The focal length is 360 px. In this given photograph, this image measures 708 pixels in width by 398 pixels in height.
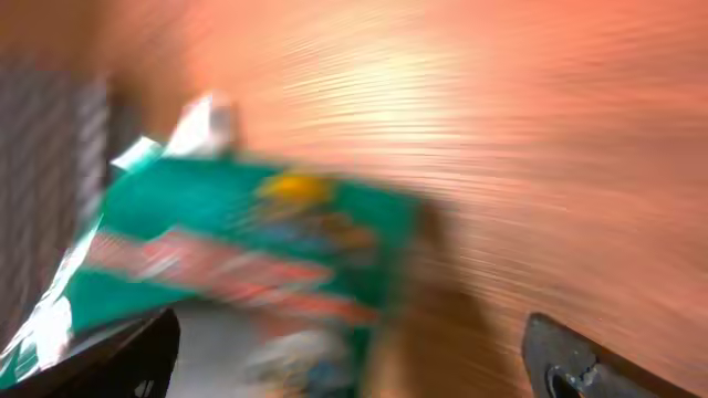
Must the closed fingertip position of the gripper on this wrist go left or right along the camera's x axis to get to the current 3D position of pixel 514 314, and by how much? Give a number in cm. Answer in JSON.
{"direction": "right", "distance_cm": 6.4}

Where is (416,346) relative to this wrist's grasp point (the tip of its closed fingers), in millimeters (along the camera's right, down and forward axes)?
(31, 36, 75)

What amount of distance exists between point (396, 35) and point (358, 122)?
0.048m

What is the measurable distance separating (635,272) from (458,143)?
0.257ft

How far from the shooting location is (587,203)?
12.3 cm

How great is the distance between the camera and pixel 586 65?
0.410ft

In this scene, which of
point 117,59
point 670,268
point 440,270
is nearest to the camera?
point 670,268

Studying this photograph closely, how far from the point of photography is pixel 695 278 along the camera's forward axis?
10.4cm

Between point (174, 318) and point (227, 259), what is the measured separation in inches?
1.89

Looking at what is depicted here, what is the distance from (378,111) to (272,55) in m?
0.118

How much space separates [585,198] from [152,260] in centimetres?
16.2

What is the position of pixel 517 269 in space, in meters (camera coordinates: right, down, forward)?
(0.065, 0.028, 0.139)

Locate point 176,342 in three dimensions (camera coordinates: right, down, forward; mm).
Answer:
(-47, 39, 95)

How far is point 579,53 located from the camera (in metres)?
0.127

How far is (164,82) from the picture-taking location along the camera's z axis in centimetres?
42.7

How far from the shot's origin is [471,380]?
15.0 cm

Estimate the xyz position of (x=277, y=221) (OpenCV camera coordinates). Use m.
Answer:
(-0.030, 0.010, 0.146)

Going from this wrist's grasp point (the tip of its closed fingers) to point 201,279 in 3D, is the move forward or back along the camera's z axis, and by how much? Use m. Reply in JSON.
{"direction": "forward", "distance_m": 0.044}

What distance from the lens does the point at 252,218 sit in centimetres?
14.6

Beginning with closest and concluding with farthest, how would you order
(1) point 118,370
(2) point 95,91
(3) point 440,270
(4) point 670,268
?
(1) point 118,370 < (4) point 670,268 < (3) point 440,270 < (2) point 95,91

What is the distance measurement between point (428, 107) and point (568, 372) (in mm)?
123

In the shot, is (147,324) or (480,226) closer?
(147,324)

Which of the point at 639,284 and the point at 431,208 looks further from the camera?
the point at 431,208

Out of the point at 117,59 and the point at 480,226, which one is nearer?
the point at 480,226

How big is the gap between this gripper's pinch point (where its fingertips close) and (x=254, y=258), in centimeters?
6.1

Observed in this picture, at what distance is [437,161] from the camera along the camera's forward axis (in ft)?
0.541

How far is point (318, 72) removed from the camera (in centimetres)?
22.7
